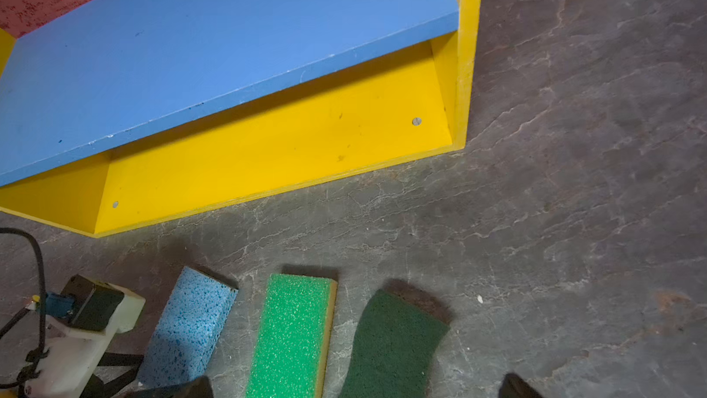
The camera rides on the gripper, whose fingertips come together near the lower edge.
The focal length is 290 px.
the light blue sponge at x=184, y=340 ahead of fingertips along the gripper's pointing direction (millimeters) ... 168
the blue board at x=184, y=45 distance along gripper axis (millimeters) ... 226
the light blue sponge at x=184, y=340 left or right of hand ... left
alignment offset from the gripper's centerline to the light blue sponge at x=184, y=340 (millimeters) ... left 175, down 154
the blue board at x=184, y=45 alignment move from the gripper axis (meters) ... left 0.14, up 0.10
